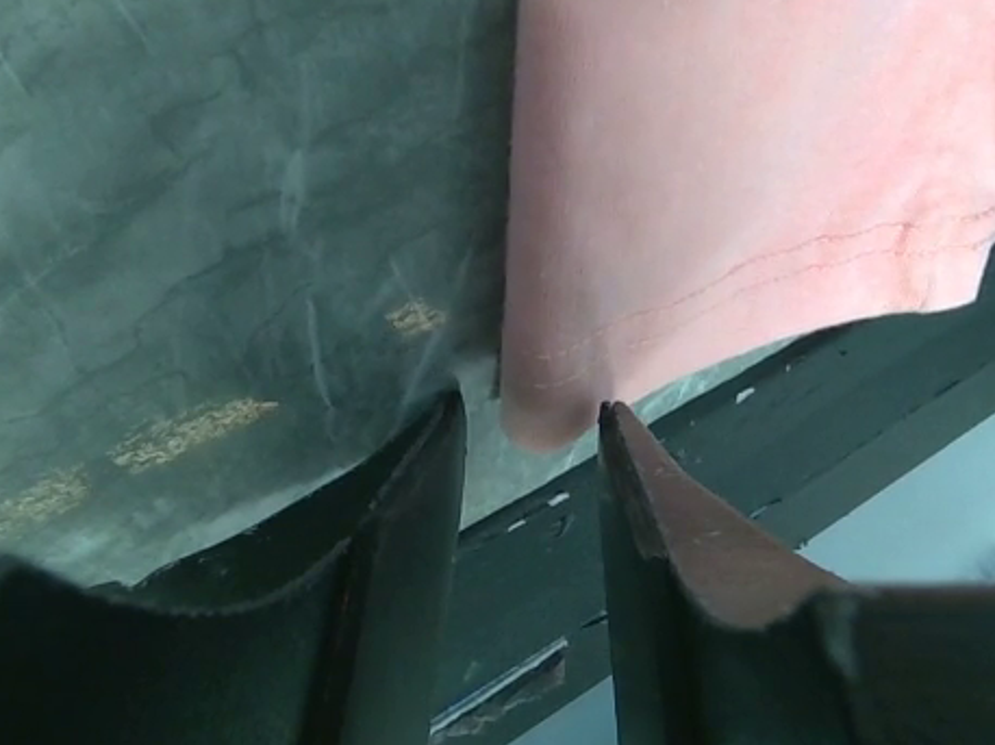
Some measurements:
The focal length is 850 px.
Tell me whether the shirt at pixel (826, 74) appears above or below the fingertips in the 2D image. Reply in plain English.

The shirt at pixel (826, 74) appears above the fingertips in the 2D image.

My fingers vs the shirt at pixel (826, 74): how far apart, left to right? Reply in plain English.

The side-to-side move that centers the gripper on the shirt at pixel (826, 74) is 1.9 in to the right.

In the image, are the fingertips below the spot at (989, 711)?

No.

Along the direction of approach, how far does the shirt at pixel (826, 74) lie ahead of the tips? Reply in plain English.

Projected onto the approach axis, the distance from the fingertips to the shirt at pixel (826, 74) comes to 1.4 in.

